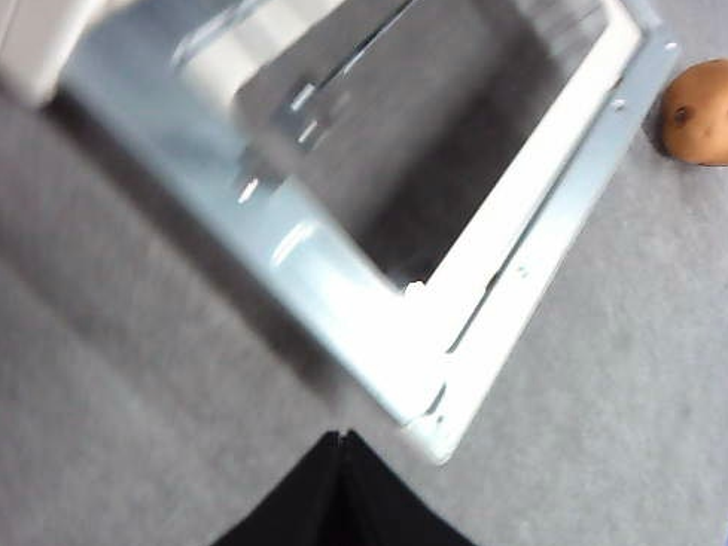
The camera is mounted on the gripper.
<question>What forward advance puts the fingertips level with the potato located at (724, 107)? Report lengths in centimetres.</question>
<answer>30.4 cm</answer>
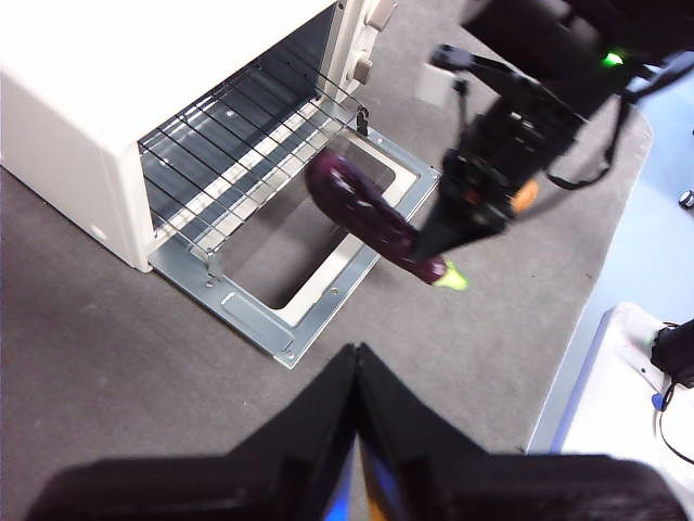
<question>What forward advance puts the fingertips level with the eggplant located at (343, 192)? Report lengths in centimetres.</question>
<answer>26.7 cm</answer>
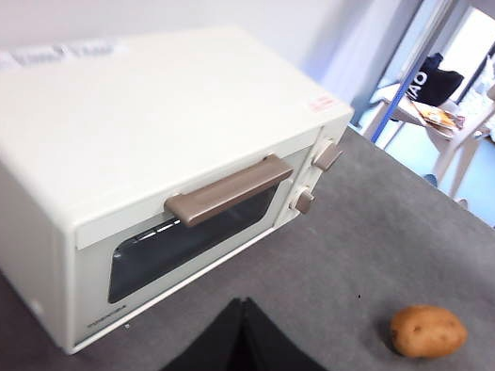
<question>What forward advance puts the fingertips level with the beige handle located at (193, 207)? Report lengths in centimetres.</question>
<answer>21.1 cm</answer>
